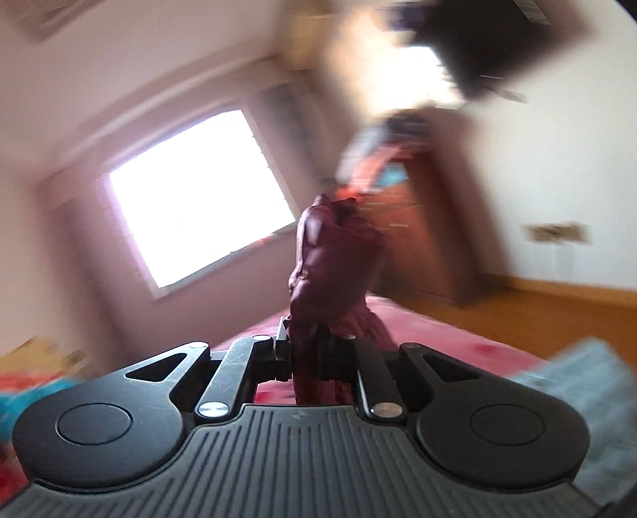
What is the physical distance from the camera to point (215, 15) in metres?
1.452

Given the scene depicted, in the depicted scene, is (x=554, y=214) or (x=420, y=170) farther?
(x=420, y=170)

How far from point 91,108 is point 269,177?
1.695 m

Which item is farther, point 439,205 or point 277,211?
point 277,211

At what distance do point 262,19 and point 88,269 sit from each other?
8.618 ft

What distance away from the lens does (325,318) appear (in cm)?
11.2

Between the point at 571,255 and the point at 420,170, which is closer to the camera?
the point at 571,255

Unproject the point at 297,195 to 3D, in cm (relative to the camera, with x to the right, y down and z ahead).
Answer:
(-14.7, -54.0, 249.6)

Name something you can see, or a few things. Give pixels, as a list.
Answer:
- jacket sleeve (335,255)

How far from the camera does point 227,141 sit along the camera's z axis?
2472mm

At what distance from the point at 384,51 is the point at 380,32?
12.0 centimetres

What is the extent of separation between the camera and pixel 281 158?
246.4 centimetres

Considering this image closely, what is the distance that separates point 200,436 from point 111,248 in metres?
2.841

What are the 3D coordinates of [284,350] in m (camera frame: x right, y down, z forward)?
(-0.011, 0.032, 0.101)

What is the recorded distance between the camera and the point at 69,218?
206.3 centimetres

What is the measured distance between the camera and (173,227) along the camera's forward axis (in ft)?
7.884

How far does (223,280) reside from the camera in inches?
96.49

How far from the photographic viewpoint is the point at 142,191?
232.5cm
